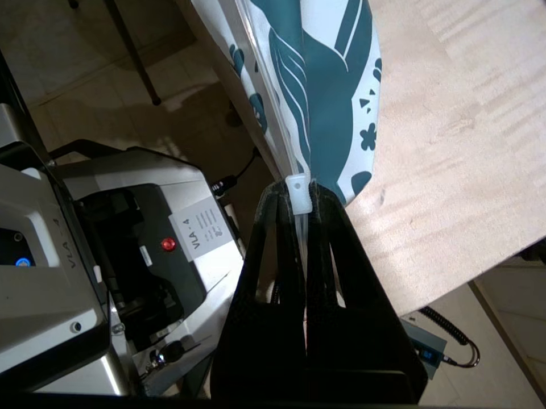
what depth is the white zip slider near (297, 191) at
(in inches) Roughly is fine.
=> The depth is 4in.
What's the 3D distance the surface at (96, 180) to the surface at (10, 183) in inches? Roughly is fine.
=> Approximately 17in.
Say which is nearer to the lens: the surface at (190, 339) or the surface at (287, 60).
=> The surface at (287, 60) sits closer.
